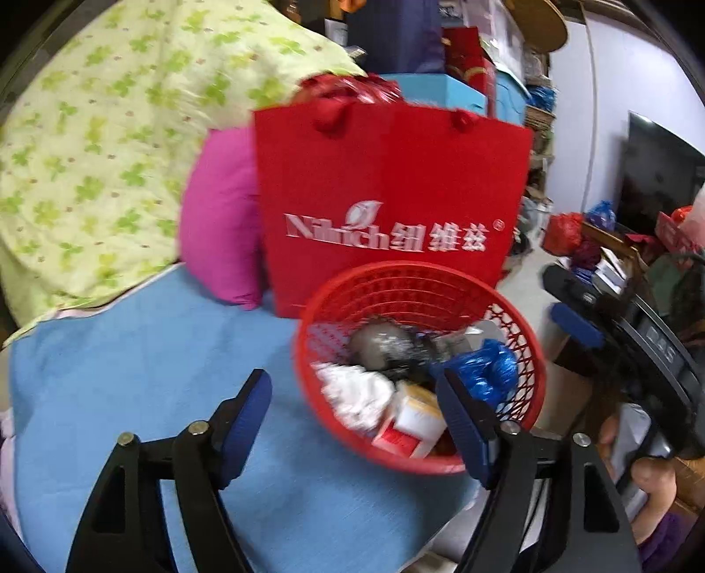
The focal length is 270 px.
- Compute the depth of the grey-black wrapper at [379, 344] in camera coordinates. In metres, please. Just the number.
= 0.252
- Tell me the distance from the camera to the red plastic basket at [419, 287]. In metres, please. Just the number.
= 0.328
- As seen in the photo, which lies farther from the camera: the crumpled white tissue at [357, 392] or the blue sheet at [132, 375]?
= blue sheet
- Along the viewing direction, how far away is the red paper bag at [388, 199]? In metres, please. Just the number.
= 0.272
